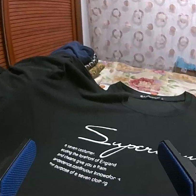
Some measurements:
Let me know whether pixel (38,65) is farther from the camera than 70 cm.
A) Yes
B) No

B

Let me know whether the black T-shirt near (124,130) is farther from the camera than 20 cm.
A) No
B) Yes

B

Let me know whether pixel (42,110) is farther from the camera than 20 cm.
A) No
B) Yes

B

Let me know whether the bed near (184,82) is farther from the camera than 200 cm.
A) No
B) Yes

A

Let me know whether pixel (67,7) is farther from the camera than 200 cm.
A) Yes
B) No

B

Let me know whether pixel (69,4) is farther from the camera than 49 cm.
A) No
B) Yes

B

